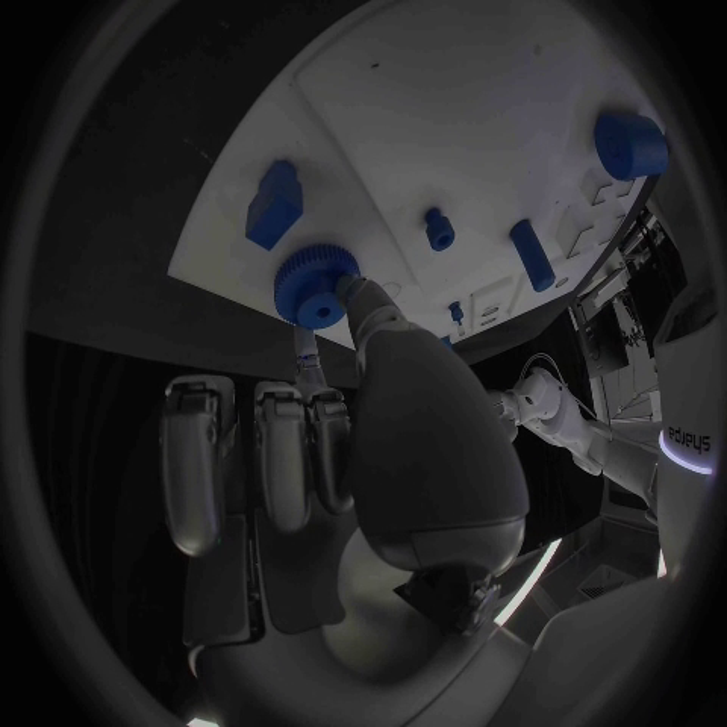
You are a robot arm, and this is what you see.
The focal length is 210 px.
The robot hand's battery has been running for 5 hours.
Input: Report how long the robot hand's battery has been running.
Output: It has been running for 5 hours.
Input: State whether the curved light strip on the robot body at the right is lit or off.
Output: The light strip is lit.
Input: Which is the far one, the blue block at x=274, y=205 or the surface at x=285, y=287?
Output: the surface at x=285, y=287
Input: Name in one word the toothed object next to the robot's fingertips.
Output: Gear
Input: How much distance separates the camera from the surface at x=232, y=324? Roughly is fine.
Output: approximately 6 inches
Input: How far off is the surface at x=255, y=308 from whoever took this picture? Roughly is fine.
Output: approximately 6 inches
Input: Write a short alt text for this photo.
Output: A robot hand reaches for a blue gear among other blue parts on a white surface.
